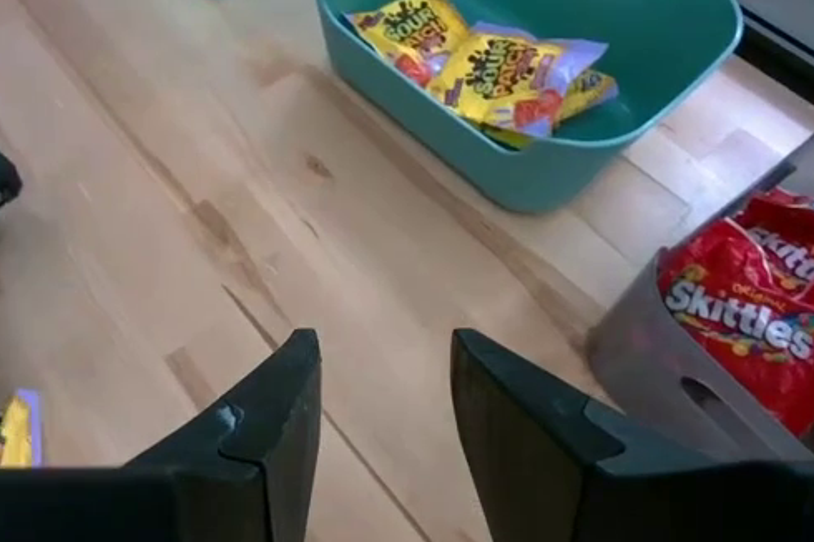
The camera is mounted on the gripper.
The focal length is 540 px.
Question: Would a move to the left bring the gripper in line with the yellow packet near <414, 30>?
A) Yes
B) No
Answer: B

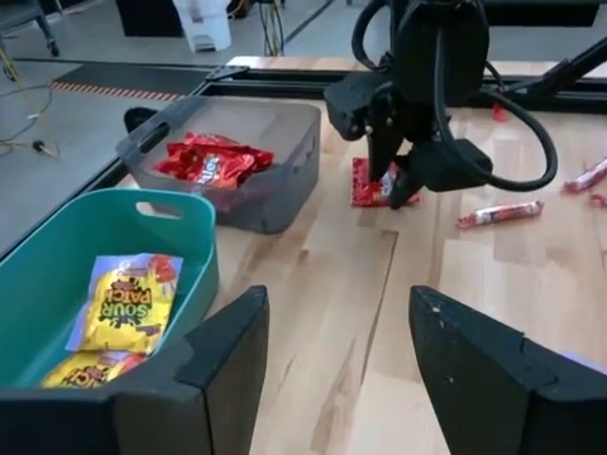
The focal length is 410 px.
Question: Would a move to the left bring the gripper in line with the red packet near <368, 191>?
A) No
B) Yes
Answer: A

